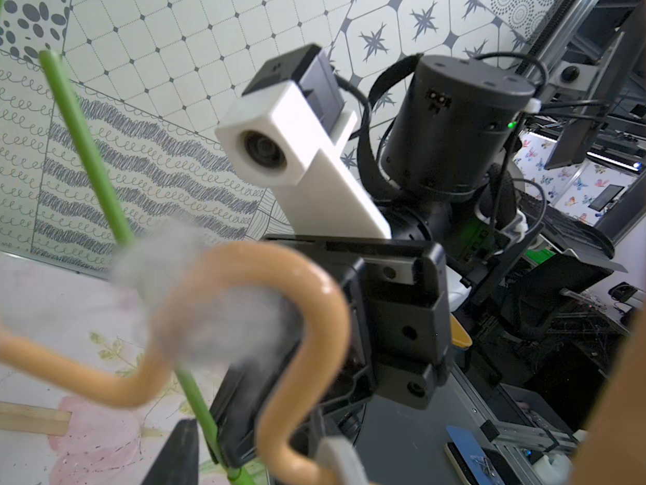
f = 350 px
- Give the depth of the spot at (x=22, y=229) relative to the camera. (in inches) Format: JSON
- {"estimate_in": 20.2}
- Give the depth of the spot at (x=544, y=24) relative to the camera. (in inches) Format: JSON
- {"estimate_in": 25.6}
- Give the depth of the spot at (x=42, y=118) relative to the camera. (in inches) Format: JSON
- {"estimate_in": 17.8}
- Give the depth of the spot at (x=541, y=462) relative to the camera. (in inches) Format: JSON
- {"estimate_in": 31.2}
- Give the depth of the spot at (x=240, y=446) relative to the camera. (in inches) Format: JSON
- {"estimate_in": 4.9}
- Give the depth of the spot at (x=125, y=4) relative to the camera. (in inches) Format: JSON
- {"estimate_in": 16.7}
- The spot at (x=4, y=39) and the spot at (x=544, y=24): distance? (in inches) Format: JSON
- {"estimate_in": 32.3}
